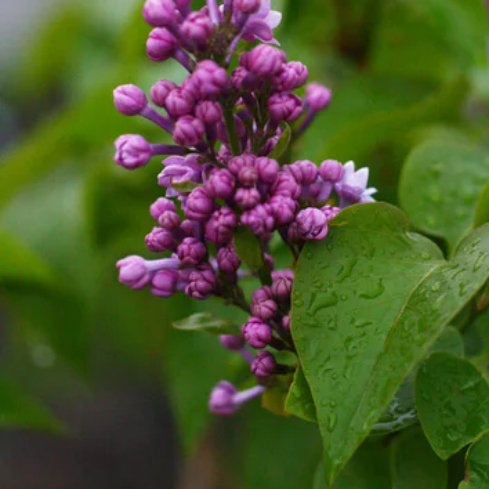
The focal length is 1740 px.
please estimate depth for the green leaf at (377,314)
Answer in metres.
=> 0.331 m.
